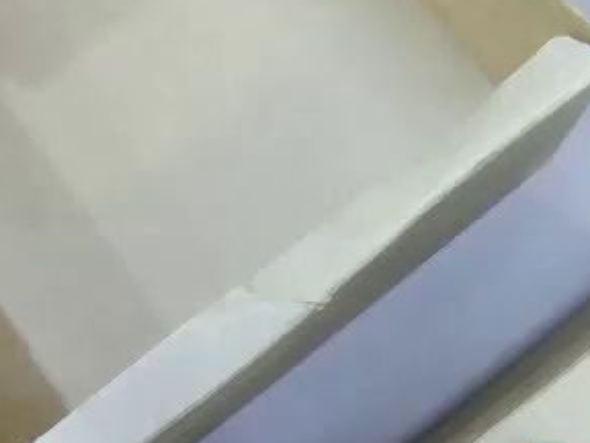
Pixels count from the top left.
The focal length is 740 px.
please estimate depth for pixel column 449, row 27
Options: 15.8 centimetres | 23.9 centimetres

23.9 centimetres

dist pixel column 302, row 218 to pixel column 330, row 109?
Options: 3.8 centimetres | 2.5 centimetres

3.8 centimetres

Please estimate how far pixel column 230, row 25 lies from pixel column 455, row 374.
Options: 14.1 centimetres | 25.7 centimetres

14.1 centimetres

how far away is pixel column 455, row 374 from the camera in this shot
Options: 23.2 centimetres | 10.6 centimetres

23.2 centimetres

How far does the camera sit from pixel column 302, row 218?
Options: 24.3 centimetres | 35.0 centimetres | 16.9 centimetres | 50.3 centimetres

24.3 centimetres

